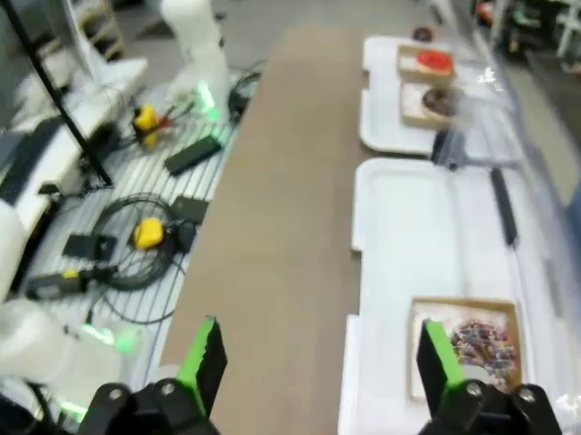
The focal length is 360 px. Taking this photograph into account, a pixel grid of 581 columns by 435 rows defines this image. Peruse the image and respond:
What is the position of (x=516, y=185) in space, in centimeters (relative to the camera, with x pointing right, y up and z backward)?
(23.0, 3.4, -31.6)

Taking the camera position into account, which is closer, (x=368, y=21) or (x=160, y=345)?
(x=160, y=345)

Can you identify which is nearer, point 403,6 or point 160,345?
point 160,345

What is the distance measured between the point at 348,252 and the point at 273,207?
145 millimetres

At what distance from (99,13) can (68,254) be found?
330.9cm

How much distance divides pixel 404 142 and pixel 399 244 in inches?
8.62

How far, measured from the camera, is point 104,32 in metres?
2.820

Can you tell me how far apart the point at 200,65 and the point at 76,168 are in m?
0.457

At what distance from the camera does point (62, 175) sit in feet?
2.738

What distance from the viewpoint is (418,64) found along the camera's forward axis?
0.775 meters

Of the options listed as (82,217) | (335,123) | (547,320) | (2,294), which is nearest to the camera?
(2,294)

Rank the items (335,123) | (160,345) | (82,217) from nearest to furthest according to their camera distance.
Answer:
(160,345), (335,123), (82,217)

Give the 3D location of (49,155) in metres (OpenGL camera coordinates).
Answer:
(-0.709, 0.184, -0.882)

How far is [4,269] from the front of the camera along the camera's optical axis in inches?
11.99

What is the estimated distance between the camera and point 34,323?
0.375 m

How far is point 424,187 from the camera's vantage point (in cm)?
56.1

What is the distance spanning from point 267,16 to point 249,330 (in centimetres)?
335.4

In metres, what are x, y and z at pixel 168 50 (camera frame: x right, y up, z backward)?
(-1.119, 1.518, -2.909)

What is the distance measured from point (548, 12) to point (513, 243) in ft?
10.431

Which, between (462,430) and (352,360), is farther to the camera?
(352,360)

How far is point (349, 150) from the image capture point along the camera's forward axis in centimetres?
63.5

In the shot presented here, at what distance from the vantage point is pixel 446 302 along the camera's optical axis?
0.417m

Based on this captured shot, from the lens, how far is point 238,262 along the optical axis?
516mm
